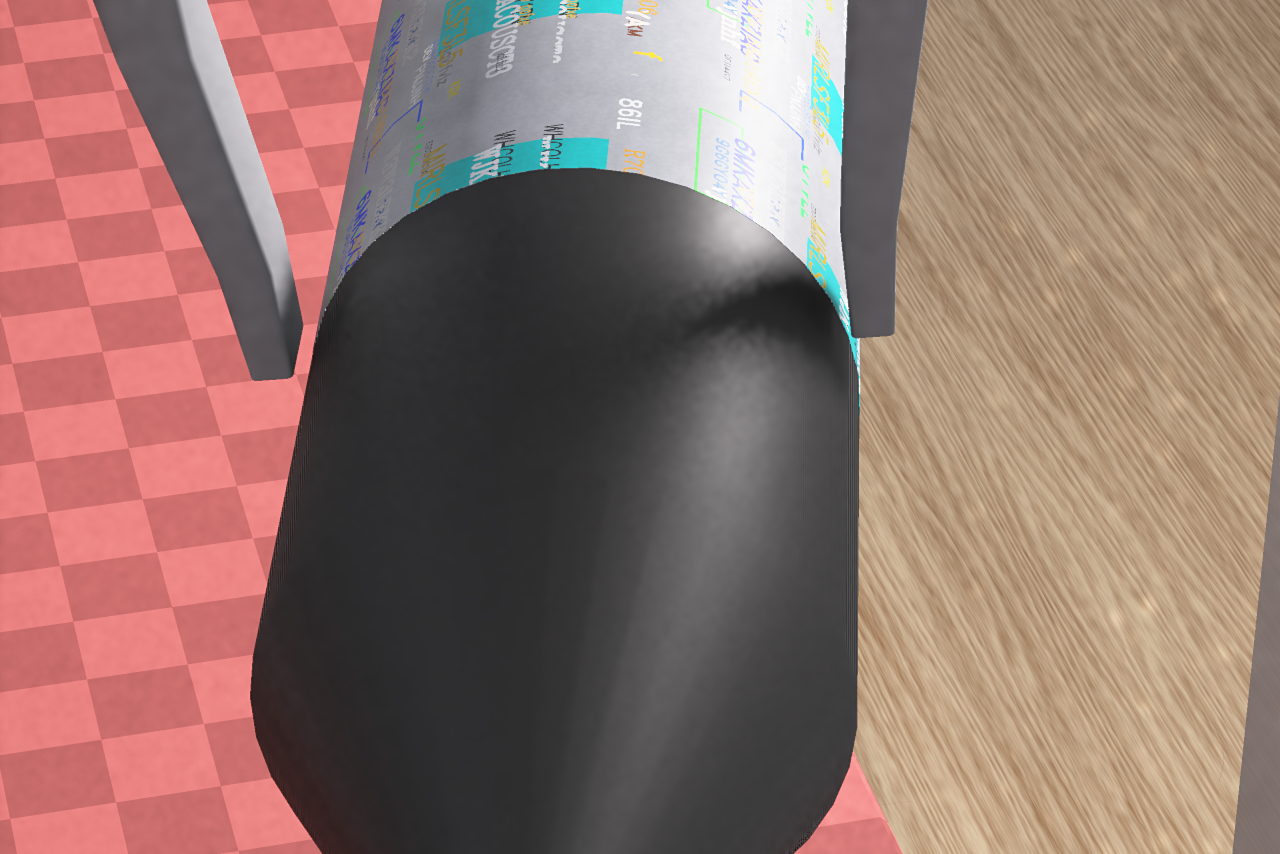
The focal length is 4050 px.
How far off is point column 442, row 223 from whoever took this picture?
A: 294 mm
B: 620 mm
B
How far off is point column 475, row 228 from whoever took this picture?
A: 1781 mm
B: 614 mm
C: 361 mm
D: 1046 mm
B
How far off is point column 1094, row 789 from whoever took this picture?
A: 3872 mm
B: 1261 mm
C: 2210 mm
C
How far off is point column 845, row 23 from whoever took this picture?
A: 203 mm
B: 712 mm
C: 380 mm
B
